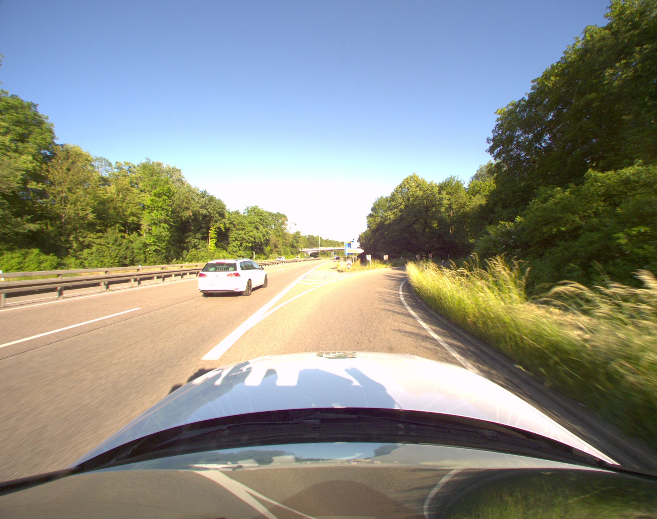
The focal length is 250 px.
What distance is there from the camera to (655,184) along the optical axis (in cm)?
830

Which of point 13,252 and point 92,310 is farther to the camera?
point 13,252

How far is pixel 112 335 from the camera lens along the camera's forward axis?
4.82m

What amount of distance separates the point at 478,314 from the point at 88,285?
56.8ft

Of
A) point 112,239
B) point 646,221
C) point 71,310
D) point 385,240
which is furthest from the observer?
point 385,240

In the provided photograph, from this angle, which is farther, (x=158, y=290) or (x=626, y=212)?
(x=158, y=290)

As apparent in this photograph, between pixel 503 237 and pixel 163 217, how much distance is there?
4383 cm

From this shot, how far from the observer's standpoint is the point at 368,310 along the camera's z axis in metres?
7.30

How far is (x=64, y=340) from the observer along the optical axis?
4.52 meters

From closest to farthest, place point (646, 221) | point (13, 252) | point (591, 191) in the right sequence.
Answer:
point (646, 221) < point (591, 191) < point (13, 252)

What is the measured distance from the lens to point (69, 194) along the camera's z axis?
30188 millimetres

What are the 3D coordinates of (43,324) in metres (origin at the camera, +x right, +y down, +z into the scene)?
(-6.62, 1.50, 5.63)

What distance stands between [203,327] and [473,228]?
26017mm

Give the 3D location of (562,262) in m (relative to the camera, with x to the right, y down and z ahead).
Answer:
(8.34, 0.15, 8.93)

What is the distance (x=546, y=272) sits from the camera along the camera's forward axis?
29.4ft

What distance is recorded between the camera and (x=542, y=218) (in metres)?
10.3

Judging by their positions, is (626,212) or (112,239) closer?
(626,212)

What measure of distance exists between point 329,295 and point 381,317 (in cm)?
380

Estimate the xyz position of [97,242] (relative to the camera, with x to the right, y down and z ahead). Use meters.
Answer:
(-29.77, -1.90, 31.02)

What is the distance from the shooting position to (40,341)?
4.49 m

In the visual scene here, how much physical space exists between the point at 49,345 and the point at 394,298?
897 cm

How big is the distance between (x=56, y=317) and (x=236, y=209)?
261ft

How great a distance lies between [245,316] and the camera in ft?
20.7
